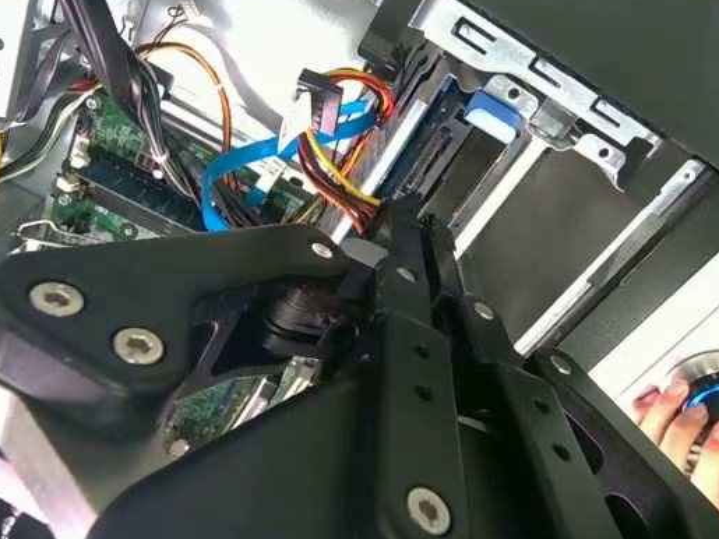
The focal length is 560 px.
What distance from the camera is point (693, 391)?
1.331 feet

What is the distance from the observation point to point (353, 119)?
0.773 ft

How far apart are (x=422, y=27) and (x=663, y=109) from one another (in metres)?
0.071

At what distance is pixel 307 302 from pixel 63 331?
0.049 meters

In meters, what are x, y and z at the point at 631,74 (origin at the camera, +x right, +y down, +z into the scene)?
(0.074, -0.053, 0.148)

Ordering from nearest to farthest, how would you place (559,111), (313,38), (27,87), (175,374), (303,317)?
(175,374) < (303,317) < (559,111) < (27,87) < (313,38)

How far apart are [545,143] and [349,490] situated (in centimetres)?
14.4

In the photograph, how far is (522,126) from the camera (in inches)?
7.09

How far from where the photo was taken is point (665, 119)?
0.504 feet

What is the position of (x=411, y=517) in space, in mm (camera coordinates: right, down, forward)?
(6, 27, 60)

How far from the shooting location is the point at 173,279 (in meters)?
0.085

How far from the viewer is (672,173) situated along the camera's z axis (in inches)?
6.58

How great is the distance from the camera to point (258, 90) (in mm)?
331

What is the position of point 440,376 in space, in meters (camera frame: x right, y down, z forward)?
(0.013, 0.017, 0.087)

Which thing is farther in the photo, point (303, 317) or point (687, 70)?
point (687, 70)

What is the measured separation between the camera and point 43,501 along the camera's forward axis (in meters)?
0.066

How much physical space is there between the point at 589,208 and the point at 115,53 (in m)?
0.198

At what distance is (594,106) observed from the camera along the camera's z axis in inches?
6.23

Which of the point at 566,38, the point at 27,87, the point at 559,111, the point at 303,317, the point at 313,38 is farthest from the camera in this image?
the point at 313,38

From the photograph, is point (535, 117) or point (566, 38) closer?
point (566, 38)

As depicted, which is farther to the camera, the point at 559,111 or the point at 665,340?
the point at 665,340

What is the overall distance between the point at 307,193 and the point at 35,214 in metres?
0.180
